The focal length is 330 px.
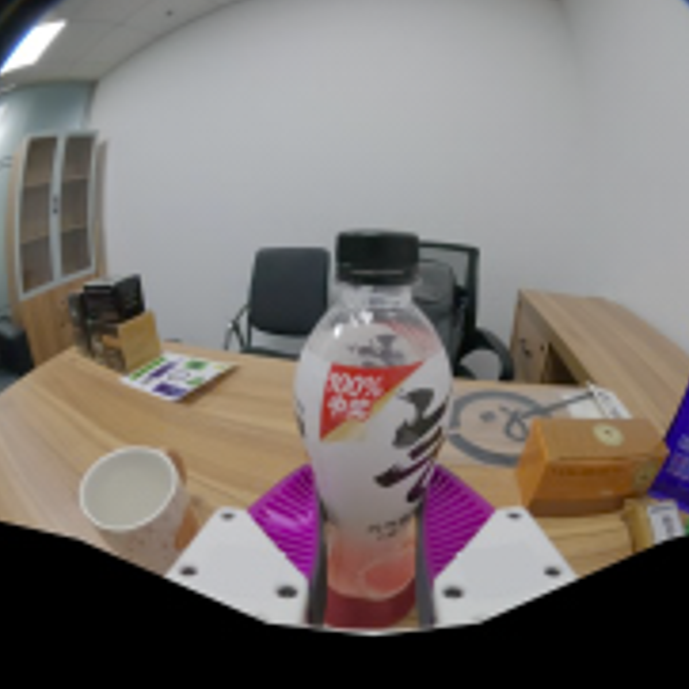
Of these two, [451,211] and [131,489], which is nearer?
[131,489]

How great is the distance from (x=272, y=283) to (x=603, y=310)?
4.445 ft

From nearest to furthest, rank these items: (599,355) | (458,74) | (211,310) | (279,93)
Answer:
(599,355) → (458,74) → (279,93) → (211,310)

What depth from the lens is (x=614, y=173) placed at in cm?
89.2

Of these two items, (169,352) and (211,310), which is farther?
(211,310)

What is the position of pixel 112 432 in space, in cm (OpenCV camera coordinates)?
(-32.7, 12.3, 36.5)

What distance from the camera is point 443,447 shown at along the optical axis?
36.0 centimetres

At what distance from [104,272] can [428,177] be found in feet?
8.041

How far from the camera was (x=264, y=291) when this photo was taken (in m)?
1.470

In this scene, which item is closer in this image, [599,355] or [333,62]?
[599,355]

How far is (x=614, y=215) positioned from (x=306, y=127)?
1507 mm

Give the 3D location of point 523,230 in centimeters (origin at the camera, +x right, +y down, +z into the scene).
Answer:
(82.3, -53.1, 132.2)

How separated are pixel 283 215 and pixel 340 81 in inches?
30.46

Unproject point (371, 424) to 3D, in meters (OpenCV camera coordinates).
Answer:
(0.007, 0.021, 0.087)

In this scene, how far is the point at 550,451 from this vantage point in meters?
0.231

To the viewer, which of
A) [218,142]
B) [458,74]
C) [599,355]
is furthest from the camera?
[218,142]

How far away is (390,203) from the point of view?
57.16 inches

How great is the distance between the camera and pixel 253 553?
0.074 meters

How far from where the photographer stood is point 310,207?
1.559 metres

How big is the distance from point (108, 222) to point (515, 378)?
2.843m

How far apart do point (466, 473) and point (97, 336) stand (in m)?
0.667

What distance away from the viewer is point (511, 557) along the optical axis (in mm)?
65

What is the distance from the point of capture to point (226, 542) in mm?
78
